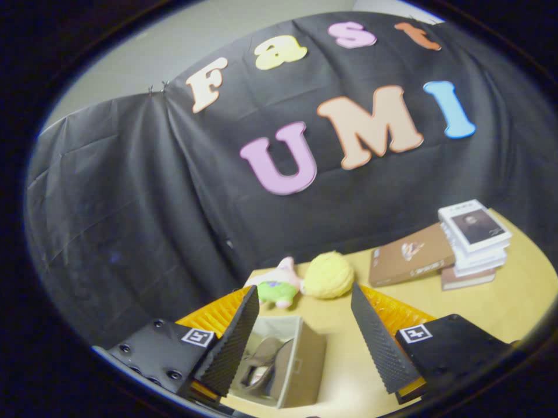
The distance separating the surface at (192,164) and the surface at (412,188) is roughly 103 cm.
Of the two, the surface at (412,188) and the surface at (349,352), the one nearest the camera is the surface at (349,352).
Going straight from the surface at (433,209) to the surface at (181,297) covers 120 cm.
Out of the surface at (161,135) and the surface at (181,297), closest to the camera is the surface at (181,297).
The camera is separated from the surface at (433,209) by 62 cm.
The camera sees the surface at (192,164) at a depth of 89 cm.
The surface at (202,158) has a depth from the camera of 90 cm.
